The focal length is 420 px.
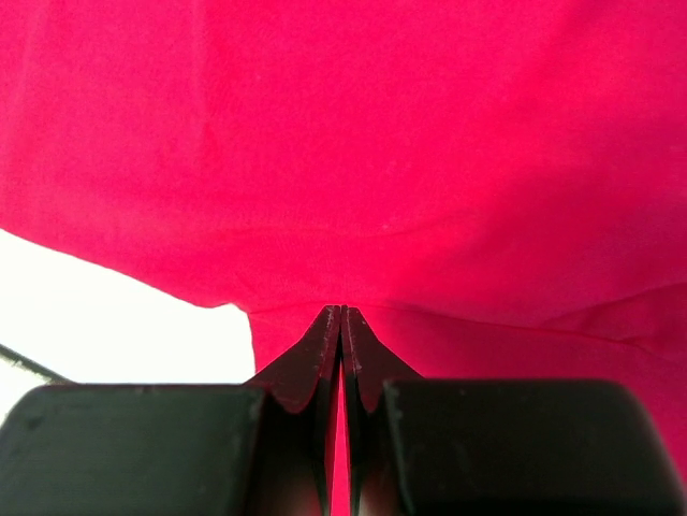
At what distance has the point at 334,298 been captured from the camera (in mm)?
196

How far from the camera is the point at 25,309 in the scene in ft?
0.93

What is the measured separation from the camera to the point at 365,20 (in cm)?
16.5

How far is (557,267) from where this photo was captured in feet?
0.52

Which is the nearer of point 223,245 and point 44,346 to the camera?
point 223,245

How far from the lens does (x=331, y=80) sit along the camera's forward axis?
0.572ft

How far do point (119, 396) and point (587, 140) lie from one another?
0.530ft

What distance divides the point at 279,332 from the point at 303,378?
0.431ft

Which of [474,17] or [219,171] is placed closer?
[474,17]

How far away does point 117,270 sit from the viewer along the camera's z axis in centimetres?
24.2

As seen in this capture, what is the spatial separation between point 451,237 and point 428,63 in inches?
2.62

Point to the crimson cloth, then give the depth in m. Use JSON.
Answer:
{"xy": [376, 129], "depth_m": 0.171}

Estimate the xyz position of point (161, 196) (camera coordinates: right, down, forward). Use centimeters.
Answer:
(-9.2, -3.1, 21.9)

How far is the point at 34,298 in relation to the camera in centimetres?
27.7

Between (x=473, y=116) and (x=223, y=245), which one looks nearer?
(x=473, y=116)

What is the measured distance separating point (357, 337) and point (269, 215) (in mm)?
103

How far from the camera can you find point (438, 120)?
0.16 metres

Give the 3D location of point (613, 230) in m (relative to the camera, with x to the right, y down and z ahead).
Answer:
(0.099, -0.009, 0.152)
